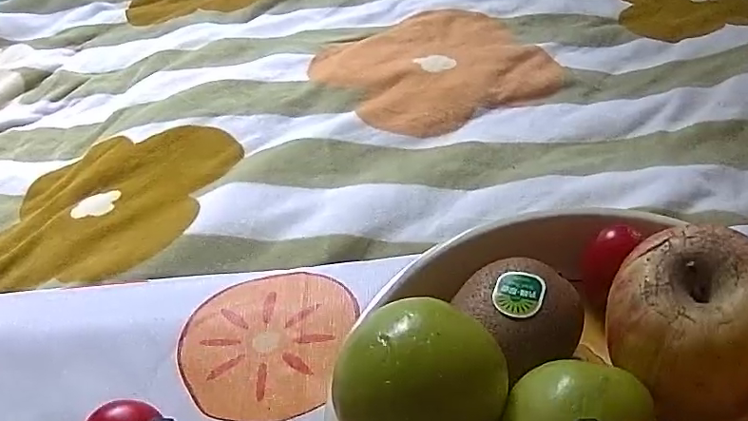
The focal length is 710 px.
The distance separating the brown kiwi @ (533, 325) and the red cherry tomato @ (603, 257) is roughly 5.6cm.
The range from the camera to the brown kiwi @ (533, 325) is 24.4cm.
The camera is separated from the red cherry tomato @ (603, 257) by 27.8cm.
